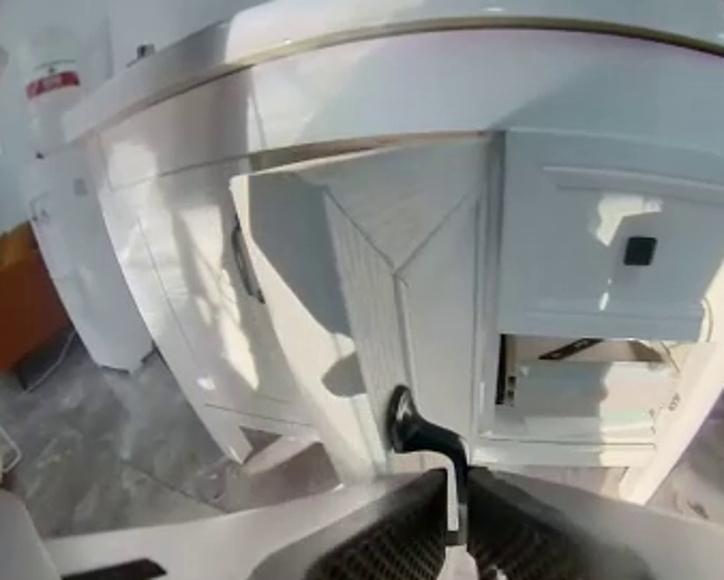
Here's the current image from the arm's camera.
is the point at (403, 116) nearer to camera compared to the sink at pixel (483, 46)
no
